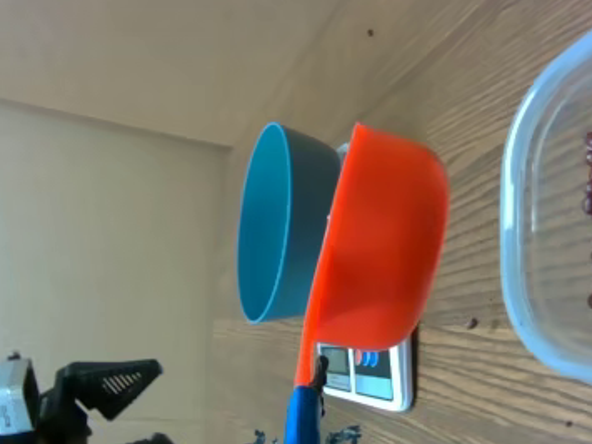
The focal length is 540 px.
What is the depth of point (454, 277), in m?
0.366
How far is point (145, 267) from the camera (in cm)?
115.9
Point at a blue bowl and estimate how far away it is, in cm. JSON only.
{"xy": [292, 171], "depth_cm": 38.3}
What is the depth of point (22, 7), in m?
0.726
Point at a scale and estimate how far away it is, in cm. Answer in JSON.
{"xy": [371, 376], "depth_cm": 42.8}
